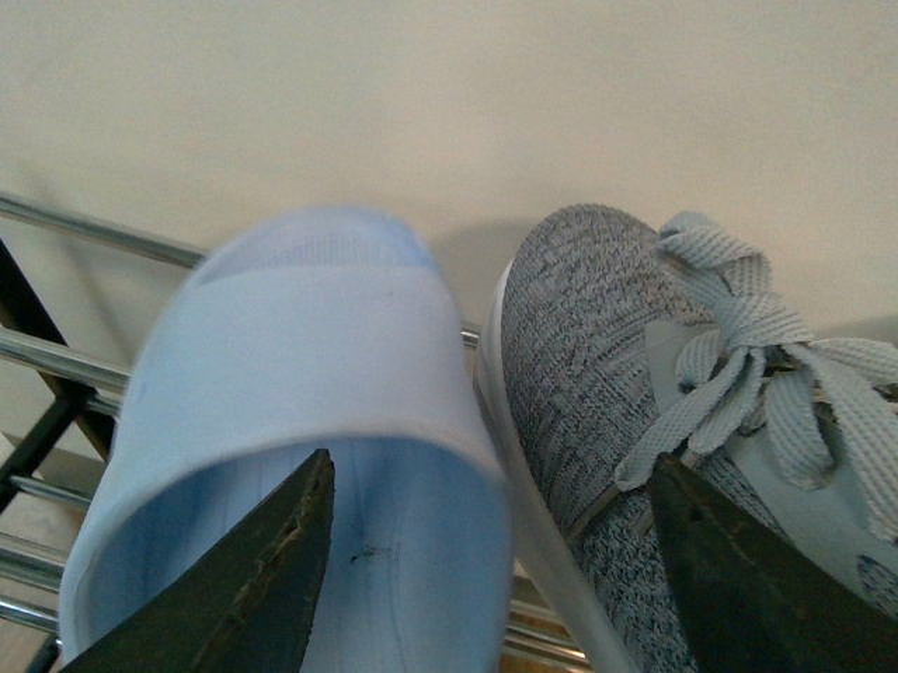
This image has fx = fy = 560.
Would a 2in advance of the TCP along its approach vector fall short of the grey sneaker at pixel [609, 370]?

no

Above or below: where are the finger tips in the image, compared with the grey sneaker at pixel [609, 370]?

below

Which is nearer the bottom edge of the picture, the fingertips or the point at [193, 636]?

the point at [193, 636]

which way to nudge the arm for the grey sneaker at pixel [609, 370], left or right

right

